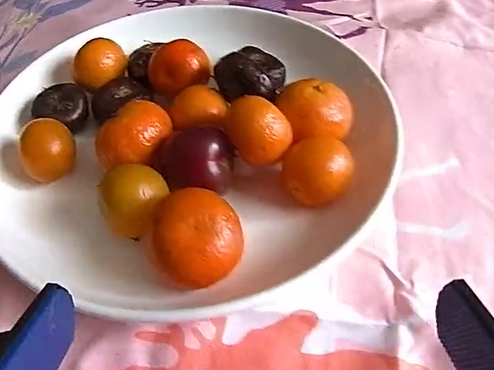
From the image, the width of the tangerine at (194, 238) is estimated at 4.2 centimeters.
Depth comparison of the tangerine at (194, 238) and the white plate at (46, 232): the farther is the white plate.
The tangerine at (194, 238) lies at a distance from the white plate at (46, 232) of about 9.5 centimeters.
